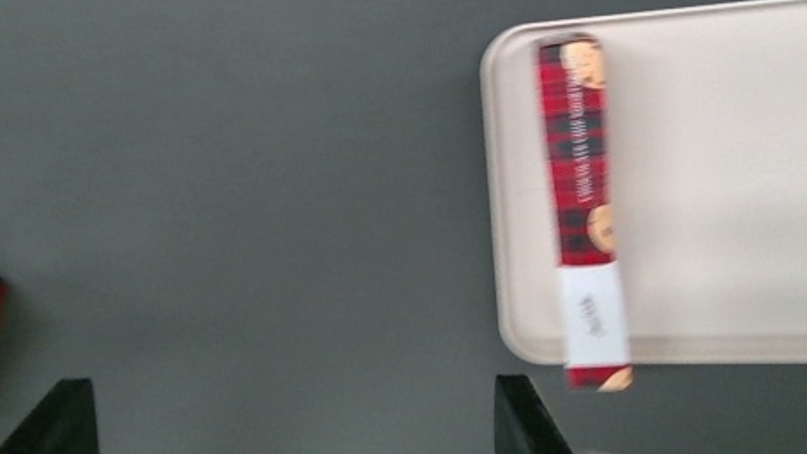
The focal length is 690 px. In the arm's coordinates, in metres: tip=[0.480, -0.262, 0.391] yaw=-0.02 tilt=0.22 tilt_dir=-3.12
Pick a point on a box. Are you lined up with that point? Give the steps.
Box: pixel (581, 209)
Spot straight below the gripper: (429, 140)
Gap right in the image ≈ 0.105 m
Gap up in the image ≈ -0.029 m
Image right, in the arm's axes = (cos(yaw), sin(yaw)) = (cos(-0.02), sin(-0.02)) = (1.000, -0.020)
Image up, in the arm's axes = (-sin(yaw), cos(yaw)) = (0.020, 1.000)
Move = gap right × image right + gap up × image up = 0.105 × (1.000, -0.020) + (-0.029) × (0.020, 1.000) = (0.104, -0.031) m
Target = tip + move = (0.480, -0.262) + (0.104, -0.031) = (0.584, -0.293) m
Length of the move = √(0.104² + (-0.031)²) = 0.109 m
Lined up (within 0.02 m)? 0.109 ≥ 0.02, so no
